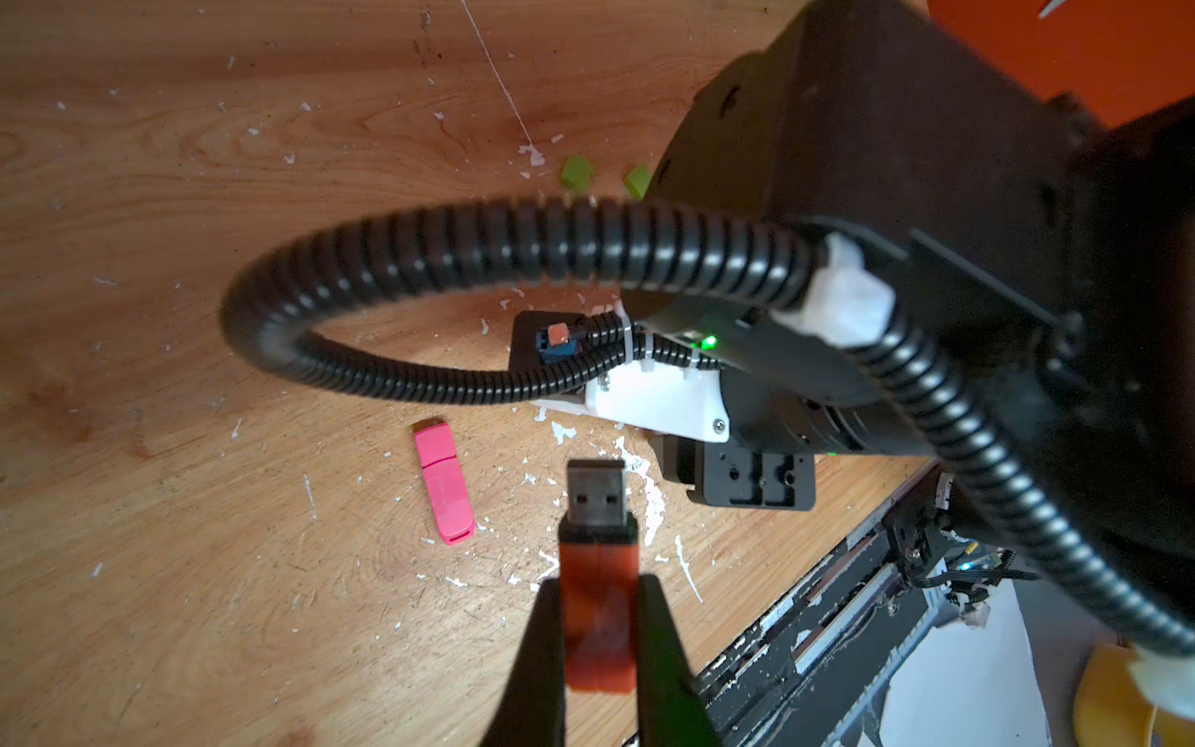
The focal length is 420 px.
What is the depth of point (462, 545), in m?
0.23
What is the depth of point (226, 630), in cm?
18.6
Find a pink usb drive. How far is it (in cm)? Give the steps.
Position in the image: (433, 439)
Endpoints: (430, 427), (461, 541)
Apparent span = sqrt((461 - 430)^2 + (541 - 427)^2) = 118 px
True span: about 6.0 cm
Depth = focal length * true span / apparent span = 420 * 6.0 / 118 = 21.4 cm
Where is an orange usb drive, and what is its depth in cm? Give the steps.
Position in the image: (599, 530)
Endpoints: (559, 577), (637, 575)
Apparent span = sqrt((637 - 559)^2 + (577 - 575)^2) = 78 px
True span: about 1.5 cm
Depth = focal length * true span / apparent span = 420 * 1.5 / 78 = 8.1 cm
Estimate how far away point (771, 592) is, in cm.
32.4
